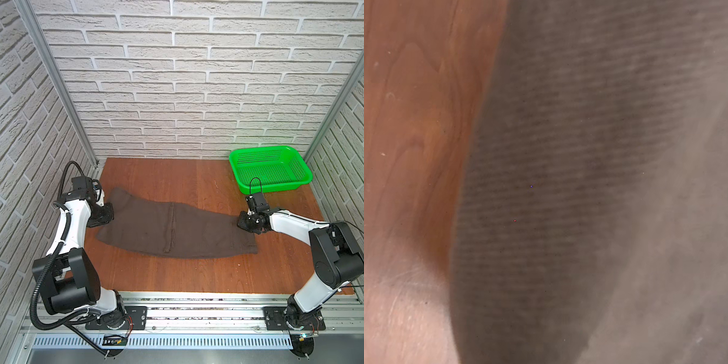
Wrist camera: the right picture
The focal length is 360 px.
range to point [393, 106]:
8 in
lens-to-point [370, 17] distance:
7 in
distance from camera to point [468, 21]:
8 in
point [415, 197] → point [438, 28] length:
4 in
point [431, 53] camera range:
8 in
